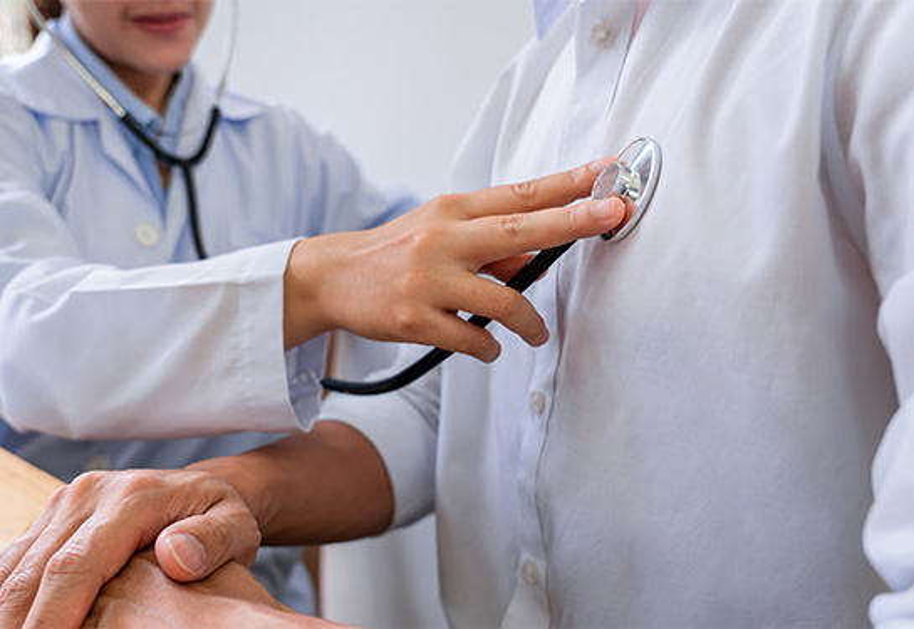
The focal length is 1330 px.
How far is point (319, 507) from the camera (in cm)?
68.0
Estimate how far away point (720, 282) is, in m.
0.530
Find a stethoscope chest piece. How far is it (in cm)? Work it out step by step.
Location: (631, 181)
Edges: (609, 240), (648, 138)
Span in the image = √((648 - 609)² + (240 - 138)²) = 109 px
Real span ≈ 4.5 cm
Distance from the camera = focal length × real span / span in the image = 1330 × 4.5 / 109 = 54.9 cm
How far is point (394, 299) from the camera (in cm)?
57.5
